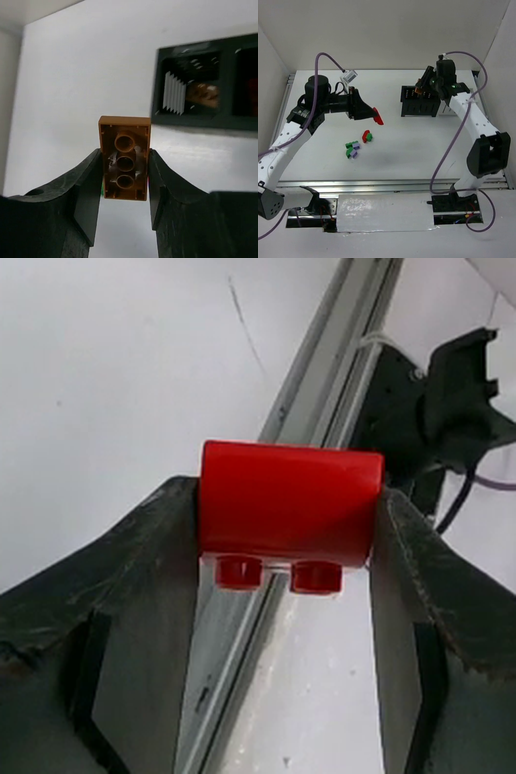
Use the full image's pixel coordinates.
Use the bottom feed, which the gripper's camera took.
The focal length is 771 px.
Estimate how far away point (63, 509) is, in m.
0.469
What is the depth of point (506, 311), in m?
0.879
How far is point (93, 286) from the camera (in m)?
0.535
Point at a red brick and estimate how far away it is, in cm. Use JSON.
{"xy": [292, 505], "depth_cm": 13.9}
